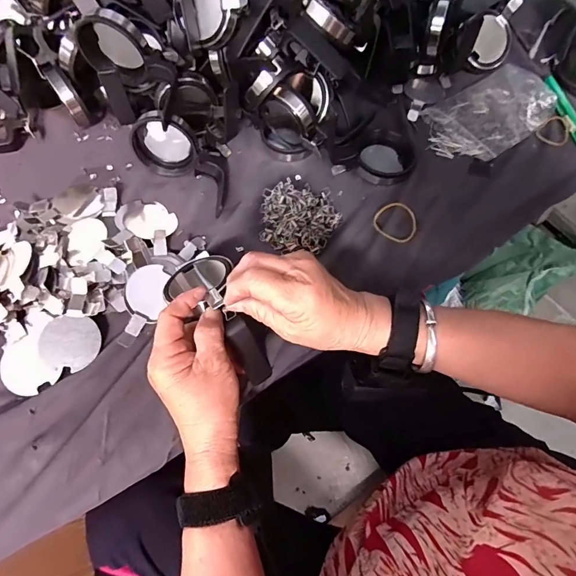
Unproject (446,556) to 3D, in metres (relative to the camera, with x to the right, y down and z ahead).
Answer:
(0.111, 0.189, 0.263)

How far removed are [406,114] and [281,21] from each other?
0.646ft

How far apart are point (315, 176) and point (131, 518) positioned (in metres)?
0.411

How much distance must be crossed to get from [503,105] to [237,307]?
44.8 centimetres

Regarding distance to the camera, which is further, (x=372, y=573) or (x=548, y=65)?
(x=548, y=65)

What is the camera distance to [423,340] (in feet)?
1.023

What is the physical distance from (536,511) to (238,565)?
19.5 cm

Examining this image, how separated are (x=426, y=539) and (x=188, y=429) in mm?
196

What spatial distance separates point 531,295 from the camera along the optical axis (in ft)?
2.726

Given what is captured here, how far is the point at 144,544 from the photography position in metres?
0.349

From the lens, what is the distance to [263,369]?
354 mm

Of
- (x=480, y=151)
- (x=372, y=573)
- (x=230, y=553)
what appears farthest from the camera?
(x=480, y=151)

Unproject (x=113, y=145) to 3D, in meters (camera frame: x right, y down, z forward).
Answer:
(-0.218, -0.176, 0.499)

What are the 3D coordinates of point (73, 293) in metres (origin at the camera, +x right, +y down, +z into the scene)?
(-0.207, 0.007, 0.379)

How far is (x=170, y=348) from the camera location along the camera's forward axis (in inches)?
11.83

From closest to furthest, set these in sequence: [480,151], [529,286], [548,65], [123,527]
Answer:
[123,527], [480,151], [548,65], [529,286]

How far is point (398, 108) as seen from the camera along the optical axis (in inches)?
20.23

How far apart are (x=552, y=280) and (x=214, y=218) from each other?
0.736m

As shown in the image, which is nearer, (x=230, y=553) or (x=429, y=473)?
(x=230, y=553)

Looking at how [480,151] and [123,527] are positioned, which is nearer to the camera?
[123,527]

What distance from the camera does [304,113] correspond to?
43.8 cm

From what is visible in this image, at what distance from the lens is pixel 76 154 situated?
491 mm

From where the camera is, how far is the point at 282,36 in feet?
1.332
